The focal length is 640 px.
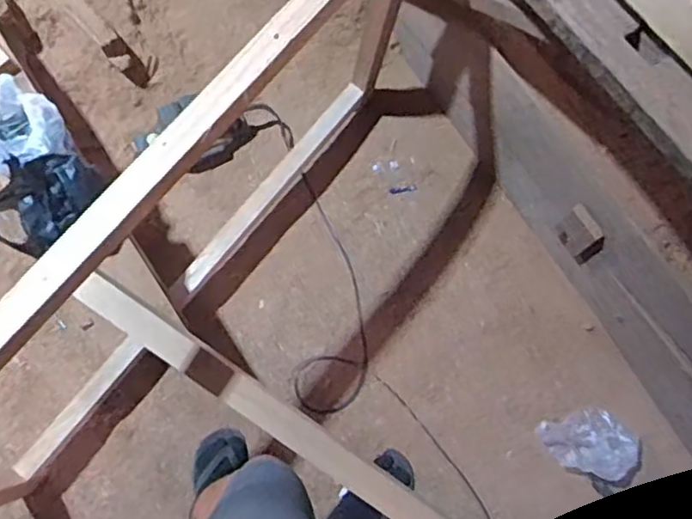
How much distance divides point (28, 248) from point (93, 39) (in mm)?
619

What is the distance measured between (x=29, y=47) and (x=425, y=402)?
4.052 ft

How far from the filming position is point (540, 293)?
1421mm

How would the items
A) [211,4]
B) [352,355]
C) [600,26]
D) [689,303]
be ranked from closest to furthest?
1. [600,26]
2. [689,303]
3. [352,355]
4. [211,4]

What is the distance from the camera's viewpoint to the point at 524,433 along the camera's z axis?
135.6cm

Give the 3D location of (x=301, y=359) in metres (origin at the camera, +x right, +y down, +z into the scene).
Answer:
(-0.101, 0.227, 1.449)

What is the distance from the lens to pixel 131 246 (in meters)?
1.17

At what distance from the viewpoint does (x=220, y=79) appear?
2.828 ft

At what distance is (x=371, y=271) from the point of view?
1523 mm

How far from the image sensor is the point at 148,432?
4.655ft

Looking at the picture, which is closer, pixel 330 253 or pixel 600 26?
pixel 600 26

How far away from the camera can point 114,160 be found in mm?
1564

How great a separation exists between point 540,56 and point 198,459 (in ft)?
3.69

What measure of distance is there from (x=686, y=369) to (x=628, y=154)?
1.380 ft

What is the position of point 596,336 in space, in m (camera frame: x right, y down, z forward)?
(0.529, 0.163, 1.353)

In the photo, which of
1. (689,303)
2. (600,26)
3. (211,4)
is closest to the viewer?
(600,26)

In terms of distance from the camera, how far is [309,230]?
1575 millimetres

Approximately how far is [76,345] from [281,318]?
47.0 cm

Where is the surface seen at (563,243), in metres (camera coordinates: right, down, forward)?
(0.453, -0.033, 1.333)

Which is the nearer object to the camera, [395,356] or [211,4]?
[395,356]

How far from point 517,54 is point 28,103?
96.3 centimetres

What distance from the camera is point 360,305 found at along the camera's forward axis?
4.898 feet
